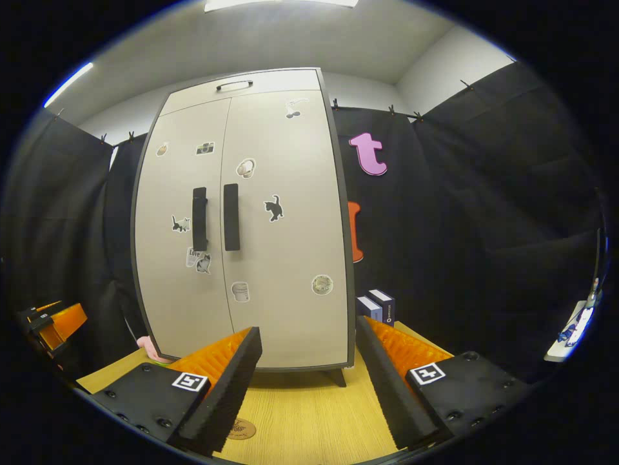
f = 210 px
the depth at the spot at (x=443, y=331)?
961 mm

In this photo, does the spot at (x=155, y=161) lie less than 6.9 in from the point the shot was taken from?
nope

